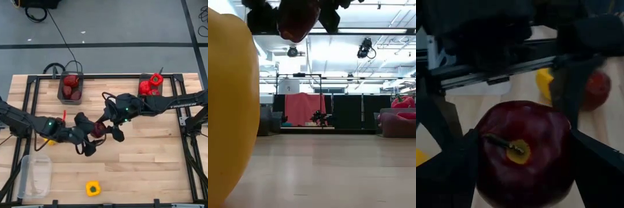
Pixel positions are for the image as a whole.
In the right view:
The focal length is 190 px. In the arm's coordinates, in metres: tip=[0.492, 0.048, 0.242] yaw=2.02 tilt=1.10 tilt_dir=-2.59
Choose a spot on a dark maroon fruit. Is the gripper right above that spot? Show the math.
Dark maroon fruit: pixel (522, 153)
Spot straight below the gripper: (525, 137)
Offset right in the picture ≈ -0.001 m
Offset up in the picture ≈ -0.016 m
Picture right, in the arm's axes = (cos(yaw), sin(yaw)) = (cos(2.02), sin(2.02)) = (-0.434, 0.901)
Picture up, in the arm's axes = (-sin(yaw), cos(yaw)) = (-0.901, -0.434)
Move = offset right × picture right + offset up × picture up = -0.001 × (-0.434, 0.901) + (-0.016) × (-0.901, -0.434) = (0.015, 0.006) m
New position = tip + move = (0.492, 0.048) + (0.015, 0.006) = (0.507, 0.054) m
Length of the move = √(0.015² + 0.006²) = 0.016 m
Lined up (within 0.02 m)? 0.016 < 0.02, so yes
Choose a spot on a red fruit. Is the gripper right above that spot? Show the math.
Red fruit: pixel (597, 89)
Spot straight below the gripper: (525, 137)
Offset right in the picture ≈ 0.119 m
Offset up in the picture ≈ 0.185 m
Picture right, in the arm's axes = (cos(yaw), sin(yaw)) = (cos(2.02), sin(2.02)) = (-0.434, 0.901)
Picture up, in the arm's axes = (-sin(yaw), cos(yaw)) = (-0.901, -0.434)
Move = offset right × picture right + offset up × picture up = 0.119 × (-0.434, 0.901) + 0.185 × (-0.901, -0.434) = (-0.218, 0.027) m
New position = tip + move = (0.492, 0.048) + (-0.218, 0.027) = (0.274, 0.075) m
Length of the move = √((-0.218)² + 0.027²) = 0.220 m
Lined up (within 0.02 m)? 0.220 ≥ 0.02, so no
